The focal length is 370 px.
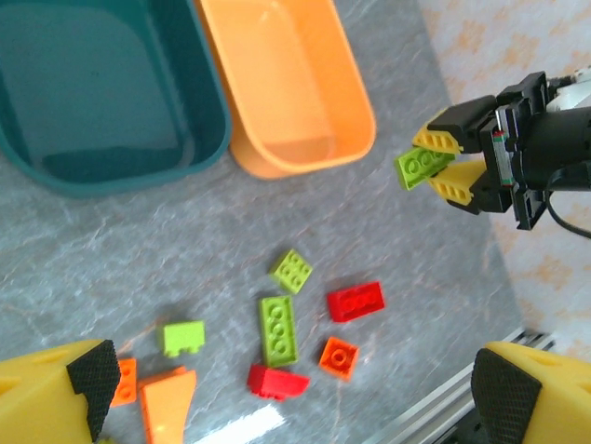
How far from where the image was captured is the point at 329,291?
1.329ft

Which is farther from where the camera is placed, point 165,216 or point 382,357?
point 382,357

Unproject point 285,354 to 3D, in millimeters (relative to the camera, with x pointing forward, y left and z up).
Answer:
(352, 10, -128)

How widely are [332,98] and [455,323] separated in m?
0.343

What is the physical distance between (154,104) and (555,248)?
61.4 cm

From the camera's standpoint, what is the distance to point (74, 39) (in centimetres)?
31.8

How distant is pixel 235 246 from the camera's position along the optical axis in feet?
1.179

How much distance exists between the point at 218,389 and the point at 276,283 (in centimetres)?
11.0

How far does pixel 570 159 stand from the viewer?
233 millimetres

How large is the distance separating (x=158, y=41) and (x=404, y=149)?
0.345 m

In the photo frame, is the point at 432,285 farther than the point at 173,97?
Yes

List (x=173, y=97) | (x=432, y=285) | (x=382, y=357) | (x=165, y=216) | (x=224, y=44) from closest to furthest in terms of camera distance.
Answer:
(x=165, y=216) → (x=173, y=97) → (x=224, y=44) → (x=382, y=357) → (x=432, y=285)

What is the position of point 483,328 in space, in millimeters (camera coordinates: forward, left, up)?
(534, -274, -155)

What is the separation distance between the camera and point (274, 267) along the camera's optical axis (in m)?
0.368

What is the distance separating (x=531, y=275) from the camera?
615mm

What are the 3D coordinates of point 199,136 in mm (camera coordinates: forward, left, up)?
(343, 90, 81)

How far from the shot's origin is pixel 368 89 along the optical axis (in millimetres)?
514

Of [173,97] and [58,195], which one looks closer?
[58,195]

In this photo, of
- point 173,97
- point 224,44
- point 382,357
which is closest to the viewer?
point 173,97

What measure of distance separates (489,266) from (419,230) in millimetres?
160

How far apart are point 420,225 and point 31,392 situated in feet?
1.631

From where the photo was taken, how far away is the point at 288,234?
1.290 feet

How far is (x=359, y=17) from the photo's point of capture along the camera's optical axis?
54.0 cm
